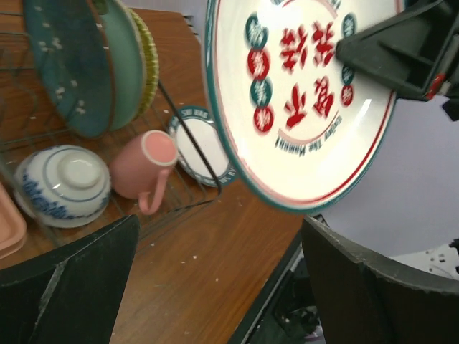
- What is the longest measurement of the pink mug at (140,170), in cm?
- 11.9cm
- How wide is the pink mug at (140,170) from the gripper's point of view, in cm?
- 7.9cm
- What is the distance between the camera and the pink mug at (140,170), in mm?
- 389mm
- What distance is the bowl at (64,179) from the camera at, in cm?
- 33.6cm
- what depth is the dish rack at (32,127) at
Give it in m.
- 0.409m
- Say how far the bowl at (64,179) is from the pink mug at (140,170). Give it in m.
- 0.093m
